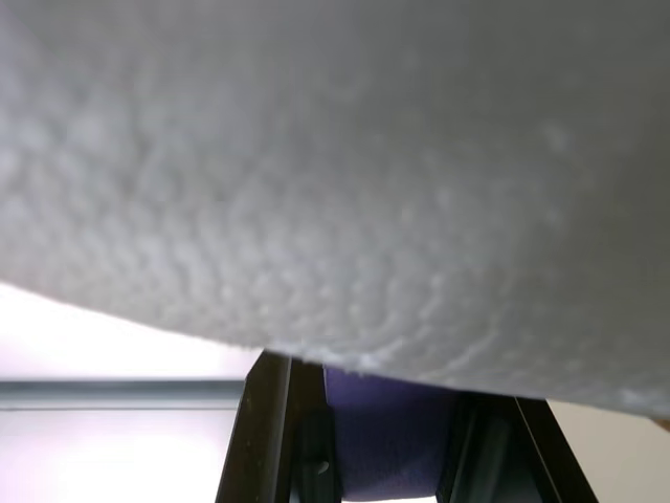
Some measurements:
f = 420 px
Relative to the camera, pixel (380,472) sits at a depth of 7.3 cm.
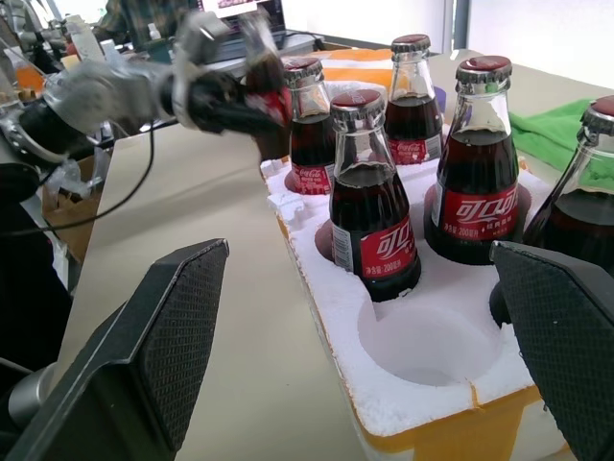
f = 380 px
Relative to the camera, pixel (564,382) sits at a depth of 7.2 cm.
